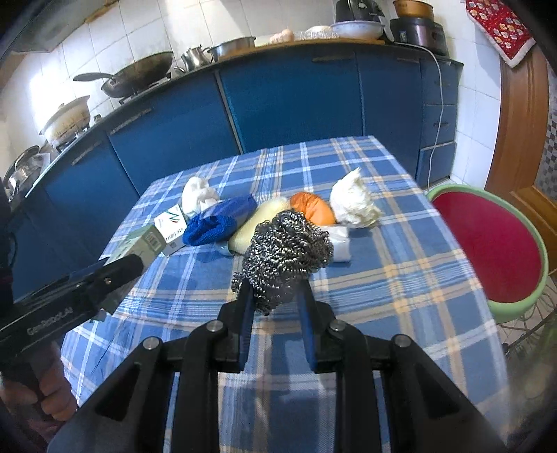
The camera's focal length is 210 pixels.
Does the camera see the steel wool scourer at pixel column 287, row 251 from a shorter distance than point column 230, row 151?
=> Yes.
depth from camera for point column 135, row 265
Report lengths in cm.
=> It's 13.7 centimeters away.
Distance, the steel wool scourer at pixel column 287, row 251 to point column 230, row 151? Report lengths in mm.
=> Roughly 598 millimeters.
